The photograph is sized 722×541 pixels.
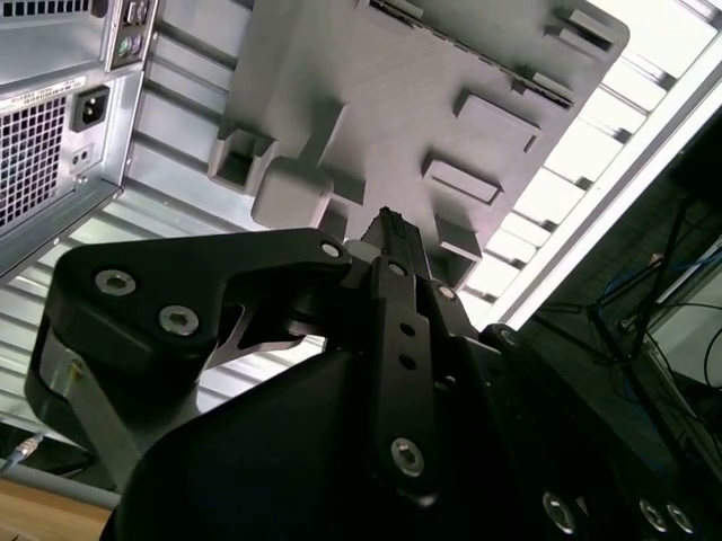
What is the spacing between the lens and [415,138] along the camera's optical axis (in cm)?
30.8

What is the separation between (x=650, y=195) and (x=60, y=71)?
1.34 metres

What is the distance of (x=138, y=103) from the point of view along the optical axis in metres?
0.31

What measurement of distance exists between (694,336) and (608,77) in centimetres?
130.3

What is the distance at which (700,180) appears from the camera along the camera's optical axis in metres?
1.14

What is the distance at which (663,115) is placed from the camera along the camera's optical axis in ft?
0.98

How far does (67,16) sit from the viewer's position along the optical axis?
19.6cm

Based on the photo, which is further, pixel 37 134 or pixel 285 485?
pixel 37 134

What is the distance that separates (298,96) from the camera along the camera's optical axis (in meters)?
0.30

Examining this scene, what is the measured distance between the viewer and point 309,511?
0.190 feet

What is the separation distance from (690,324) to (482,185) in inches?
49.99

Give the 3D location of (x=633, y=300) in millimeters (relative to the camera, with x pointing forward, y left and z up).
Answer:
(1338, -828, -99)

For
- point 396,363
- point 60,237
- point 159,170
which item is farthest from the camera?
point 159,170

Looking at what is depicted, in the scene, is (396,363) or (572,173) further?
(572,173)

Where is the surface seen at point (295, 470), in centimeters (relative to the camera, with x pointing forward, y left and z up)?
(6.2, 0.9, -2.8)

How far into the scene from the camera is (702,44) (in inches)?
10.78

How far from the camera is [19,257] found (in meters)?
0.25

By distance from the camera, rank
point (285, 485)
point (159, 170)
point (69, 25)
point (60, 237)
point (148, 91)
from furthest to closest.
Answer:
point (159, 170) > point (148, 91) > point (60, 237) > point (69, 25) > point (285, 485)

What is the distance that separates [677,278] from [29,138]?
1.29 metres

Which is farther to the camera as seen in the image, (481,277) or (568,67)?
(481,277)

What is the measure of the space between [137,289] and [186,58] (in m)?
0.27

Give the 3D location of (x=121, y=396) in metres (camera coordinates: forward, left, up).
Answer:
(0.069, 0.037, -0.020)

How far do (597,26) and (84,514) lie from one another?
107.4cm
